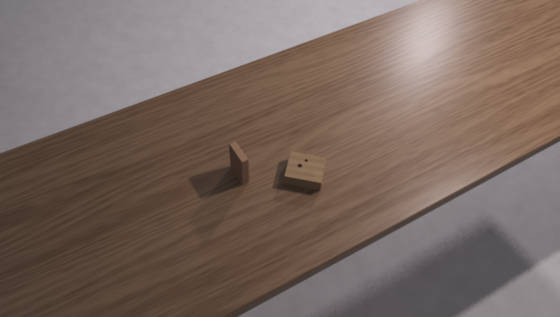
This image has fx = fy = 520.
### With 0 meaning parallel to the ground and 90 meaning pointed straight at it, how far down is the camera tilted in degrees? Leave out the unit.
52

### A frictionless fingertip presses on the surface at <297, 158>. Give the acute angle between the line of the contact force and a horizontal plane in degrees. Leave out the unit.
90

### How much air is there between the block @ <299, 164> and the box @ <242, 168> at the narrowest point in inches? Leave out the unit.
2.7

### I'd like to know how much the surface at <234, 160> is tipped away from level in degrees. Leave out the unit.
90

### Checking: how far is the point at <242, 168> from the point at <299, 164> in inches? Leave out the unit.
4.8

